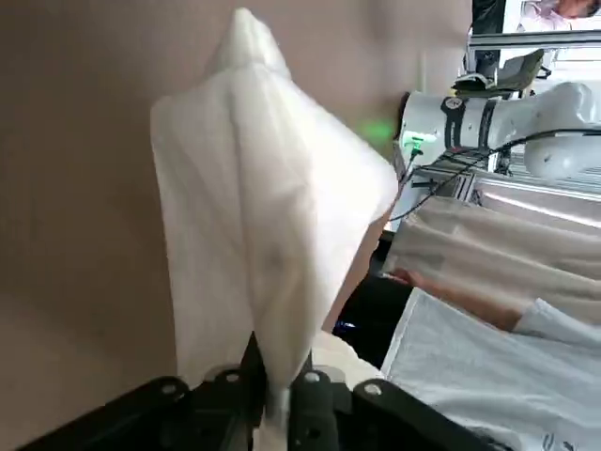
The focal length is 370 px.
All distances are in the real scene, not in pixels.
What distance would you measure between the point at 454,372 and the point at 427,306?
196 mm

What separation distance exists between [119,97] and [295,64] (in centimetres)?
27.3

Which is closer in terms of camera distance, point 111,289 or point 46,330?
point 46,330

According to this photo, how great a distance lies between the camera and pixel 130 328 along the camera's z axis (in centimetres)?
37.8

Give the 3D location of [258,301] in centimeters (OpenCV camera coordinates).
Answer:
(-1.5, 2.4, 12.3)

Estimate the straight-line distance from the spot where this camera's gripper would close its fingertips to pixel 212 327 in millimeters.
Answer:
32

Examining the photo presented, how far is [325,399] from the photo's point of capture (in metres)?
0.10

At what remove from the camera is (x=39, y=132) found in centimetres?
27.4

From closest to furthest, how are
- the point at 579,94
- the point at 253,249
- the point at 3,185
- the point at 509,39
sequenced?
the point at 253,249, the point at 3,185, the point at 579,94, the point at 509,39

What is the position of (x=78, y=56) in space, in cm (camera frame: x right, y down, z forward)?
(-17.6, -13.7, 28.4)

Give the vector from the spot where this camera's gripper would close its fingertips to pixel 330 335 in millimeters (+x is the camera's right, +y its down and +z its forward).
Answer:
(22, 2, 26)

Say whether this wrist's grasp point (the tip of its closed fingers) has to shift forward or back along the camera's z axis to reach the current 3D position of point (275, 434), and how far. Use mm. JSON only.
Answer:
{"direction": "back", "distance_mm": 44}

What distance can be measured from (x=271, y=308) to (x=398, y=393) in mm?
46

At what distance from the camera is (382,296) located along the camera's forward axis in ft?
3.95

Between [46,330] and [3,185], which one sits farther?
[46,330]

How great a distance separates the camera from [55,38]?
0.883ft

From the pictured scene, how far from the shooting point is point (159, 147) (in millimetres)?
160

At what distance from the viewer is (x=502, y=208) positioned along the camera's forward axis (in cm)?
163.8

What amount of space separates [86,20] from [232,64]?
23.0cm

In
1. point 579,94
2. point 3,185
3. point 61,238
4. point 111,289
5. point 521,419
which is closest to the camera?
point 3,185

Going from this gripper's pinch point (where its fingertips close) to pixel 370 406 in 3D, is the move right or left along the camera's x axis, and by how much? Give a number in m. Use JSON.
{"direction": "right", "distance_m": 0.027}

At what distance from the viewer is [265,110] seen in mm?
131

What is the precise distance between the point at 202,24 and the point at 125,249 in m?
0.24

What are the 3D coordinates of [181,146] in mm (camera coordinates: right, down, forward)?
(-50, -35, 150)

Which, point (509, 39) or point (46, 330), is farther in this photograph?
point (509, 39)

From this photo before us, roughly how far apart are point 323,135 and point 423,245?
1.57m

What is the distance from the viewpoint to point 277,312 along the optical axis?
12.0 cm
